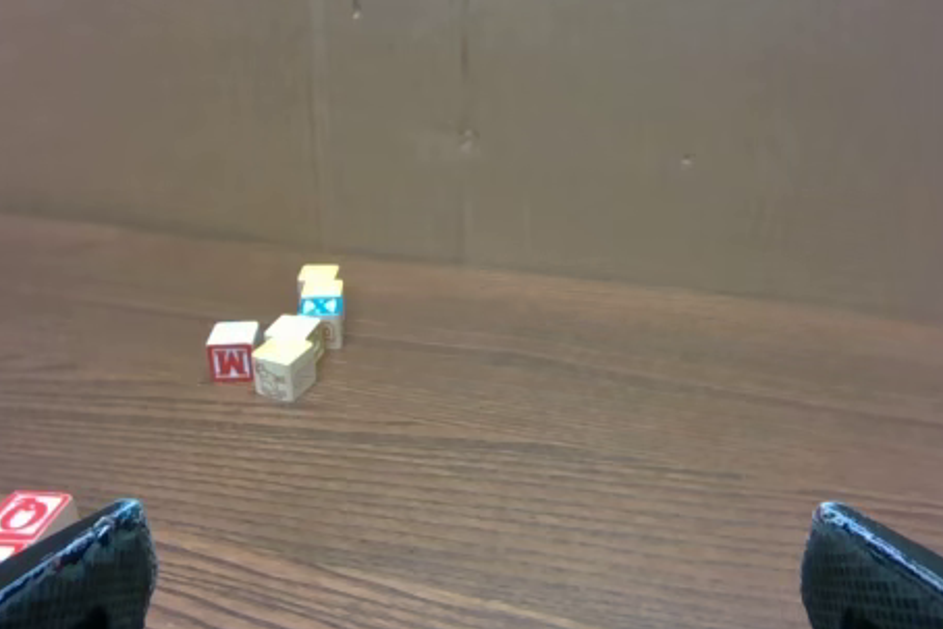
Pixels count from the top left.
Operator: From the tips of the fingers, how far is it to the pale block seen at column 283, row 358, in metres? Reply in plain English.
Robot: Around 0.360 metres to the pale block seen at column 283, row 358.
Operator: I need to line up with the red-bordered block seen at column 30, row 511. How far sideways, in metres? Answer in a sentence.
Robot: My estimate is 0.205 metres left.
Operator: Work out how far left or right the red-lettered block seen at column 233, row 339 is from the claw. Answer in metres. Tell me briefly.
Robot: Maybe 0.164 metres left.
